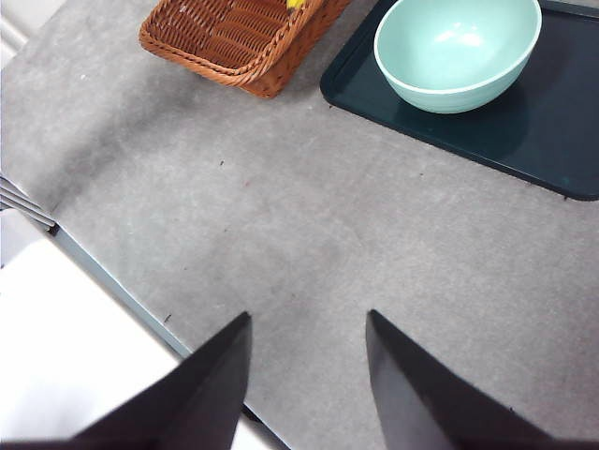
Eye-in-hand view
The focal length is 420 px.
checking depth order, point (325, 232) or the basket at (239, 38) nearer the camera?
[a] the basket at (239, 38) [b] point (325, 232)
b

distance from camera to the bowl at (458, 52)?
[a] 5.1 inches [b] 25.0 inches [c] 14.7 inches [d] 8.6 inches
c

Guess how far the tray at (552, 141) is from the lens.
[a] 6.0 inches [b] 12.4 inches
b

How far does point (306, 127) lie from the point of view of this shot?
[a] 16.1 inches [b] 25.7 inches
a

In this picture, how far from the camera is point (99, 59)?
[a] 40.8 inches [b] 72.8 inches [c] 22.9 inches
c

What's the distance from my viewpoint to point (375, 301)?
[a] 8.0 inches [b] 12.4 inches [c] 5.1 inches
b

